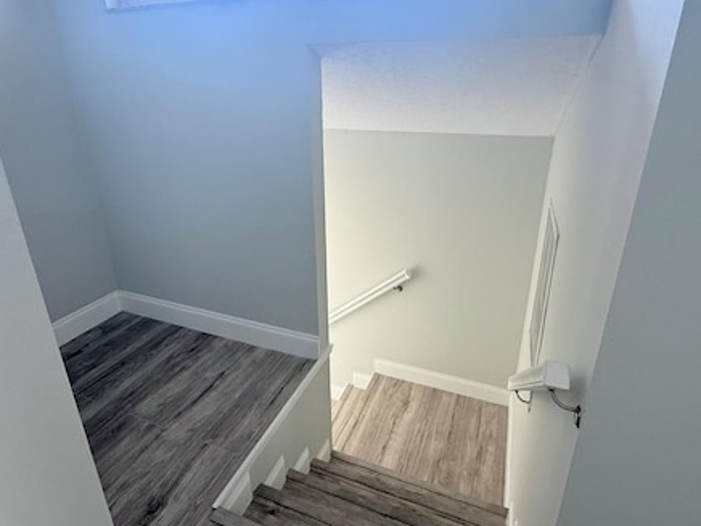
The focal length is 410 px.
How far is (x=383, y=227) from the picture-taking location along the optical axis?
11.1ft

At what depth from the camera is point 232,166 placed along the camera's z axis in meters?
2.11

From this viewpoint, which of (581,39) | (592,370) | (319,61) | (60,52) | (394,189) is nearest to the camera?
(592,370)

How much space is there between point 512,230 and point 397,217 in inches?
33.5

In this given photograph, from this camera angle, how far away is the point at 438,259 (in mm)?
3308

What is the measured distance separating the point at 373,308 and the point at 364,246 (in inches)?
23.2

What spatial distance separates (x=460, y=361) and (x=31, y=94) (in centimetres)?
346

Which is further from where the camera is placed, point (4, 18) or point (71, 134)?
point (71, 134)

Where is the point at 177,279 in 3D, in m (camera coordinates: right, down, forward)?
(-1.09, 0.09, 2.59)

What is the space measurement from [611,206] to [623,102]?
27cm

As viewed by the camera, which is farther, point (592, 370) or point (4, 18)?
point (4, 18)

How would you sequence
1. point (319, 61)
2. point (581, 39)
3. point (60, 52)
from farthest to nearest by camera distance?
point (60, 52) → point (319, 61) → point (581, 39)

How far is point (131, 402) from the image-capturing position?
210cm

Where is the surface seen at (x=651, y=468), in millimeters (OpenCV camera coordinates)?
(751, 507, 1090)

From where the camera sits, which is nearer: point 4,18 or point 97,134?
point 4,18

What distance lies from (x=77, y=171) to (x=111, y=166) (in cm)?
20

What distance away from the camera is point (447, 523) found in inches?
83.7

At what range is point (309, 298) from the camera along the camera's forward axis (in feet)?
7.46

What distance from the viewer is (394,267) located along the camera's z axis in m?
3.47

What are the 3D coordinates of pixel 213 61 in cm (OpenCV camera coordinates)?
(-66, -97, 191)

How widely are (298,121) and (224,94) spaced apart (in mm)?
415

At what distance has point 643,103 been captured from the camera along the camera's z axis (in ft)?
2.82

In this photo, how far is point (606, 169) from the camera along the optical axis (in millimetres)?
1163
